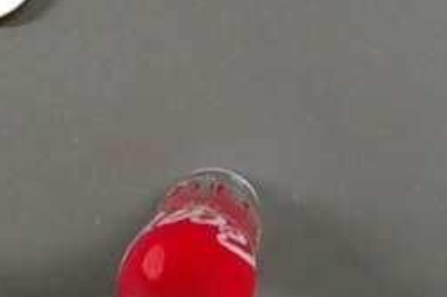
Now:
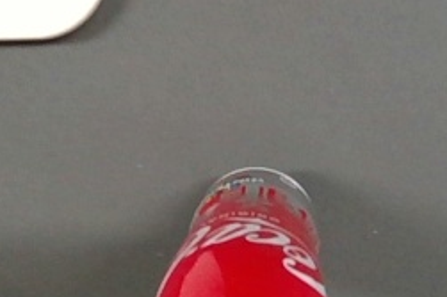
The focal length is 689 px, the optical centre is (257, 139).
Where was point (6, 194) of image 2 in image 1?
out of view
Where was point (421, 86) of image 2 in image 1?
[336, 64]
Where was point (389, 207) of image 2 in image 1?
[309, 177]
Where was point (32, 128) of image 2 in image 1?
out of view
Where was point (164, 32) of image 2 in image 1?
[97, 17]
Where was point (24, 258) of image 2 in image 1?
out of view
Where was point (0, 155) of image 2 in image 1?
out of view
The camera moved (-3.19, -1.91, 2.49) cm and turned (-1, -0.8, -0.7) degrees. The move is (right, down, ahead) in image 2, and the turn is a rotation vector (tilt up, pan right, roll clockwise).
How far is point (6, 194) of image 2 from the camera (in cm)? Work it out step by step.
In image 1: out of view, so can't triangulate
Estimated depth ≈ 34.1 cm
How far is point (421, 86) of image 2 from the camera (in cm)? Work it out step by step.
In image 1: (336, 64)
Lens distortion: small
With the camera's turn undone = (336, 64) rotated by (1, 0.8, 0.7) degrees = (347, 53)
Parallax in x = 347 - 421 = -74 px
Pixels from centre = 347 - 257 = 90 px
Depth = (focal length × move right - pixels from centre × move ahead) / parallax = (689 × (-3.19) - 90 × 2.49) / (-74) = (-2197.91 - 224.1) / (-74) = -2422.01 / (-74) = 32.7 cm
